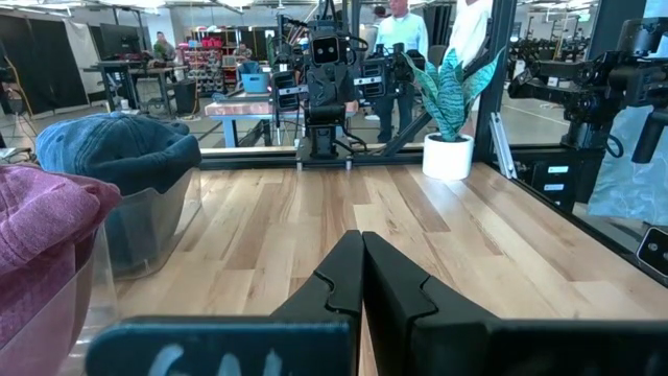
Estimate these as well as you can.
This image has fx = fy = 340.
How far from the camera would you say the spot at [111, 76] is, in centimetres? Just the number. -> 347.3
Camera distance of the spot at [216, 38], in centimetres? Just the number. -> 355.8
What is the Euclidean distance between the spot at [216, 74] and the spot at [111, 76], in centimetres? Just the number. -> 105.5
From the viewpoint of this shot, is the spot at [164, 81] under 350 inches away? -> yes
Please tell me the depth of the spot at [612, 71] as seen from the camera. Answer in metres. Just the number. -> 0.462
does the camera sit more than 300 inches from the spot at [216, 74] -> no
